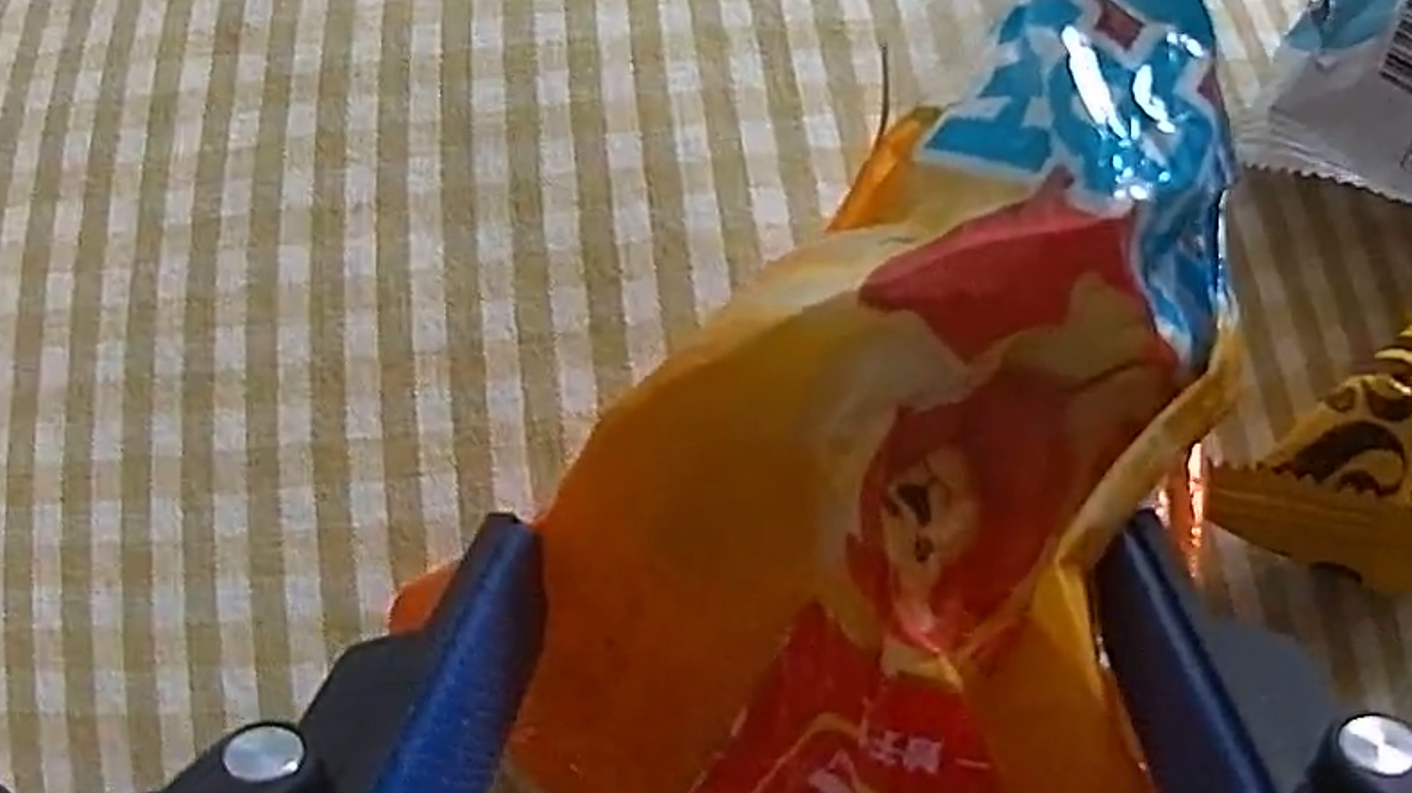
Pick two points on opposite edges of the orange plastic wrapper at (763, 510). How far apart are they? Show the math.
Physical span: about 6.6 cm
Endpoints: (541, 531), (1170, 474)
Span in the image = sqrt((1170 - 541)^2 + (531 - 474)^2) = 632 px
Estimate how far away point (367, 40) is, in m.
0.166
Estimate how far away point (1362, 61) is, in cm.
16.9
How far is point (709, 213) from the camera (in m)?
0.163
